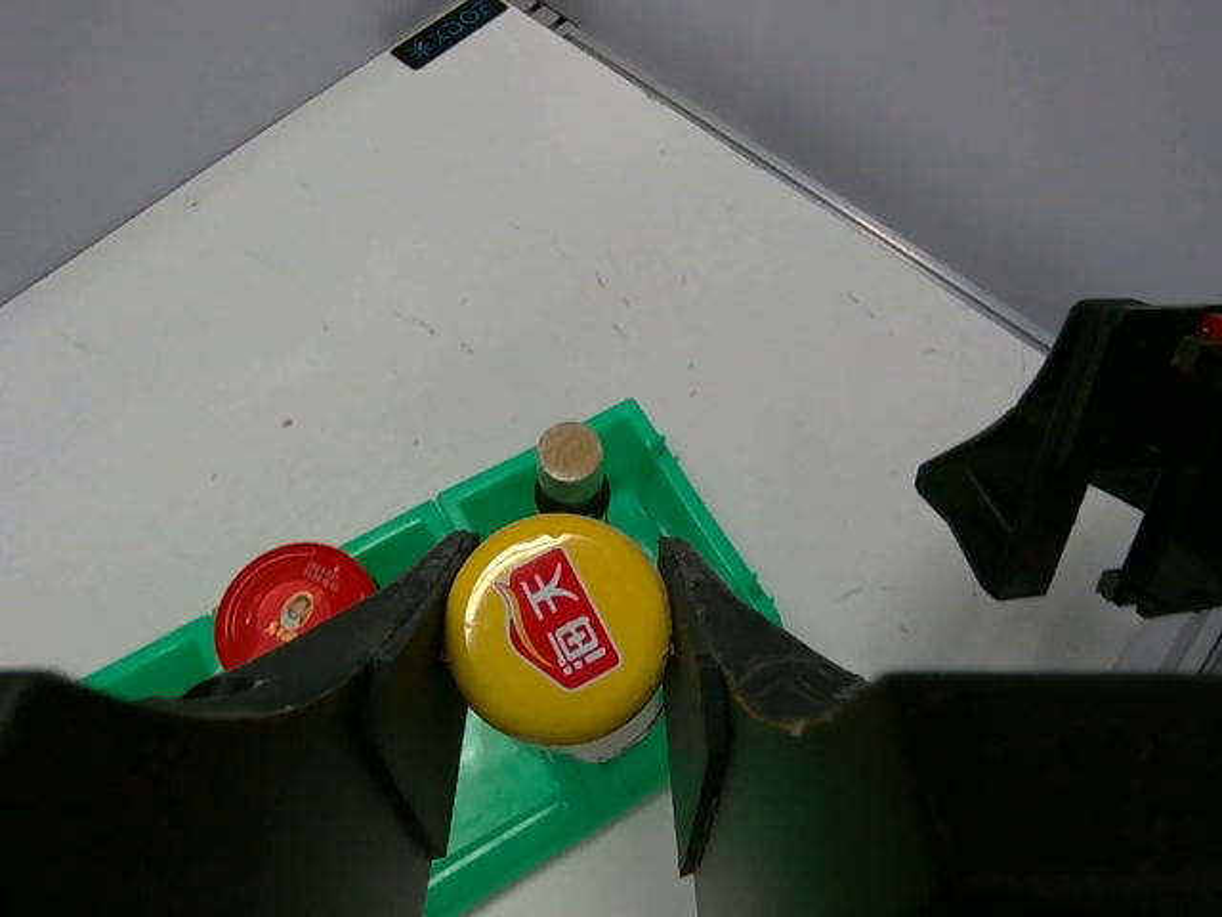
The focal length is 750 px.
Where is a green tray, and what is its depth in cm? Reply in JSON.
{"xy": [499, 831], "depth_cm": 36.1}
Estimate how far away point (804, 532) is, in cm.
46.5
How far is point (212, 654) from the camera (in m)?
0.355
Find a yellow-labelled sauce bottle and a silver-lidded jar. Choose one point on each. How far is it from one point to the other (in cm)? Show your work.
Yellow-labelled sauce bottle: pixel (558, 616), depth ≈ 10.3 cm
Silver-lidded jar: pixel (569, 482), depth ≈ 31.2 cm
Gap across the image ≈ 1.5 cm
Depth gap = 31.2 - 10.3 = 20.9 cm
Distance = √(gap across the image² + depth gap²) = √(1.5² + 20.9²) = 21.0 cm
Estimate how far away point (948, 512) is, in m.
0.293
